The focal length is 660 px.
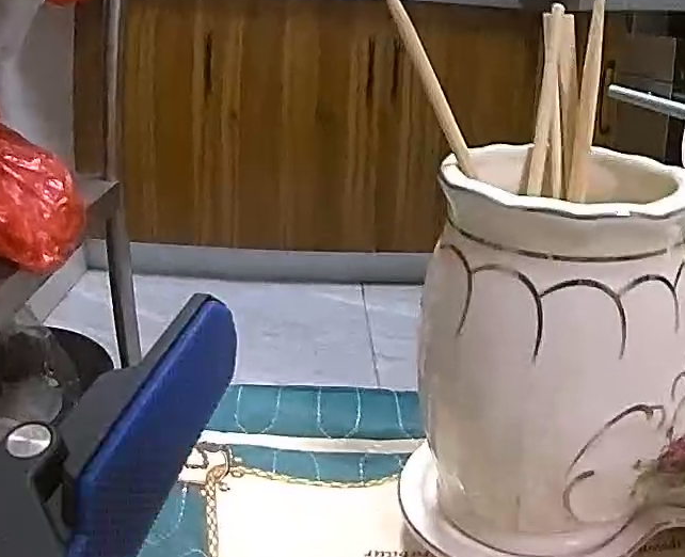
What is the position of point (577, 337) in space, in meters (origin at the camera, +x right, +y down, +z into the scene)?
(0.063, 0.018, 0.172)

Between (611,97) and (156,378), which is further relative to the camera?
(611,97)

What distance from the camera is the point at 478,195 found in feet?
0.58

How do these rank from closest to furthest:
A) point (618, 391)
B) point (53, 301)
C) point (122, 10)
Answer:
point (618, 391), point (122, 10), point (53, 301)

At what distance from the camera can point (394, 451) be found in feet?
0.97

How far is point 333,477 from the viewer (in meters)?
0.28

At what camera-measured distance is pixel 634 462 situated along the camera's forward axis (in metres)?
0.19

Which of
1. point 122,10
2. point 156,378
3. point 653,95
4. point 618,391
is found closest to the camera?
point 156,378

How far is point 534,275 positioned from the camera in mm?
174

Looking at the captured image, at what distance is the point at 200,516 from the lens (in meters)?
0.26

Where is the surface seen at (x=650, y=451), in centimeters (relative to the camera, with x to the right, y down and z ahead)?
(9.3, 5.9, 18.8)

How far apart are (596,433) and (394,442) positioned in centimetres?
13.5

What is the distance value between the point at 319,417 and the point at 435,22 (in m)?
1.40

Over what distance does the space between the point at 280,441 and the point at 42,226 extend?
0.44 metres

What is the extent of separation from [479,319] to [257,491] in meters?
0.14

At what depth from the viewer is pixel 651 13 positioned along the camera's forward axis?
38.74 inches

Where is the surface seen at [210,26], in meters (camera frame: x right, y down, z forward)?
(-0.339, -0.588, 1.496)

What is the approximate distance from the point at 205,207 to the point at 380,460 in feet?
4.76

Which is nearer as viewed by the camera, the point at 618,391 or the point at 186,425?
the point at 186,425

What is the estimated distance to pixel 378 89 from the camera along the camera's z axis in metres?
1.56

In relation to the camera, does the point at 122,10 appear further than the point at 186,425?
Yes

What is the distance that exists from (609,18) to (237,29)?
34.40 inches

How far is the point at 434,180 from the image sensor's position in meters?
1.66
